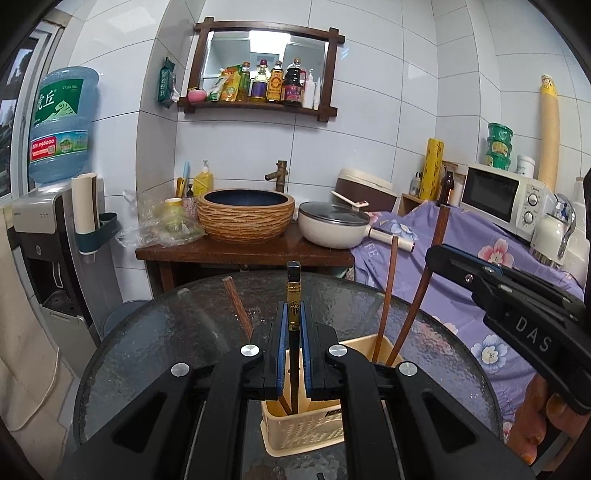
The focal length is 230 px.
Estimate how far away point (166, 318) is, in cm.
40.8
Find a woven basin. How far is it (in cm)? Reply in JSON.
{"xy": [235, 215], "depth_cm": 71.3}
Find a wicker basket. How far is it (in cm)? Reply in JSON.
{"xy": [317, 427], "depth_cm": 16.0}
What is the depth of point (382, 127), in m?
1.071
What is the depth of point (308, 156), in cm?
108.5
